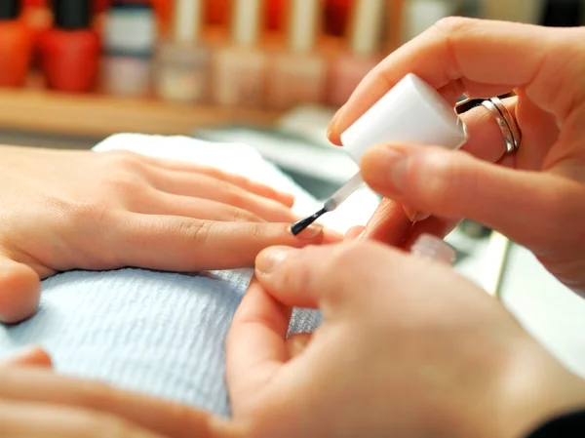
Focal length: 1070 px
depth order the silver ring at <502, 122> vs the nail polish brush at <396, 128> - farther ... The silver ring.
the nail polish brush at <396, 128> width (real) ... 0.02 meters.
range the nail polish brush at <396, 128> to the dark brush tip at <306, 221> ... 0.04 meters.
